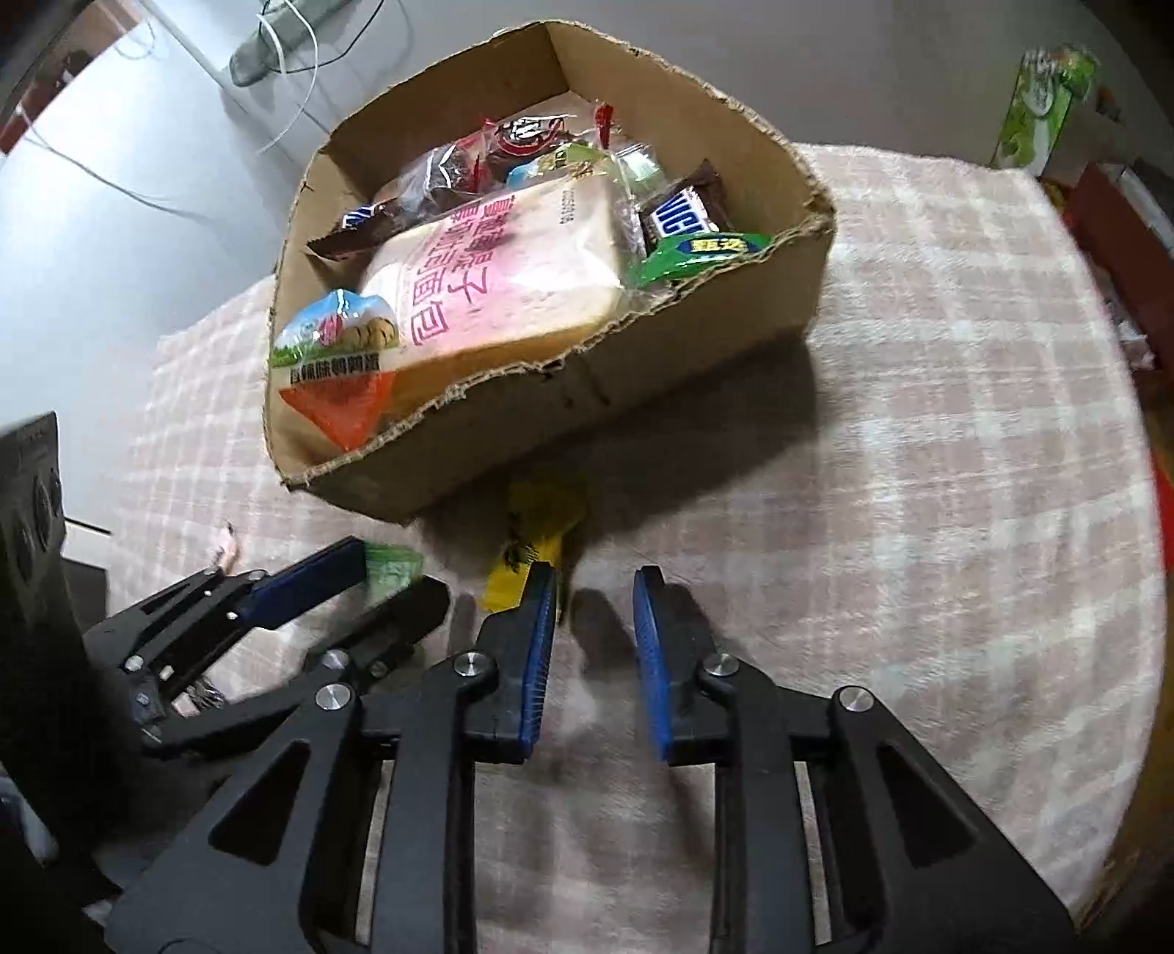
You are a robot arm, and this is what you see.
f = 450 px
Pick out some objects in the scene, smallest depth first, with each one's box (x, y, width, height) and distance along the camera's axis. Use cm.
- cardboard box: [265, 21, 569, 500]; 10.3 cm
- green wrapped snack: [637, 232, 133, 55]; 11.0 cm
- packaged bread: [271, 162, 363, 288]; 12.4 cm
- brown snack bar: [639, 159, 94, 93]; 12.8 cm
- yellow candy wrapper: [481, 475, 105, 137]; 14.4 cm
- green wrapped snack: [506, 142, 101, 47]; 16.0 cm

